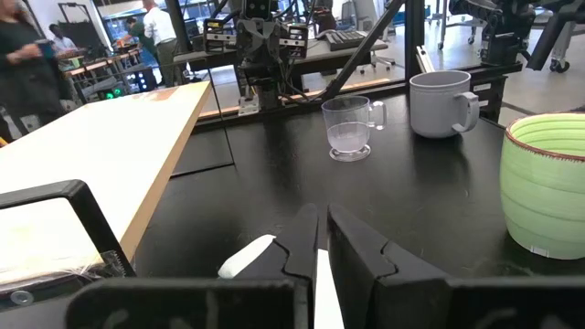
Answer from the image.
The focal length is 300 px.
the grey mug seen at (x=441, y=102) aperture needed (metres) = 0.099
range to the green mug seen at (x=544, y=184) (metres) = 0.214
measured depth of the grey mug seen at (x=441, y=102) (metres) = 0.434
